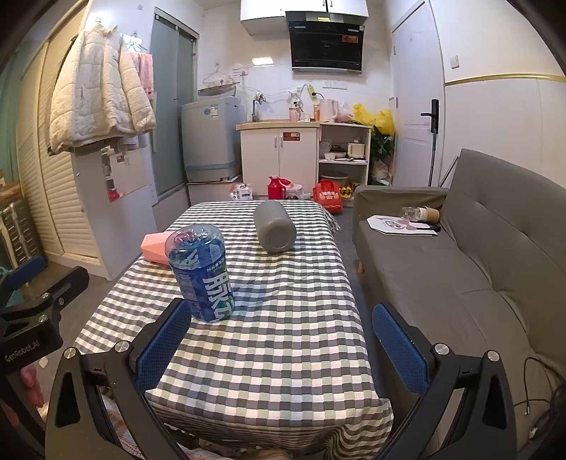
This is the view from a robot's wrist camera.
Q1. I'd like to know the width of the grey cup. Roughly is fine. Reply in plain English.
A1. To fit around the grey cup, the fingers should spread 0.07 meters.

Q2. distance between the blue plastic container seen at (202, 272) and the grey cup seen at (275, 226)? Roughly is fine. Reply in plain English.
A2. From the blue plastic container to the grey cup it is 0.18 meters.

Q3. Which one is closer up, the grey sofa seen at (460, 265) or the blue plastic container? Reply in plain English.
A3. Measured from the camera, the closer of the grey sofa and the blue plastic container is the blue plastic container.

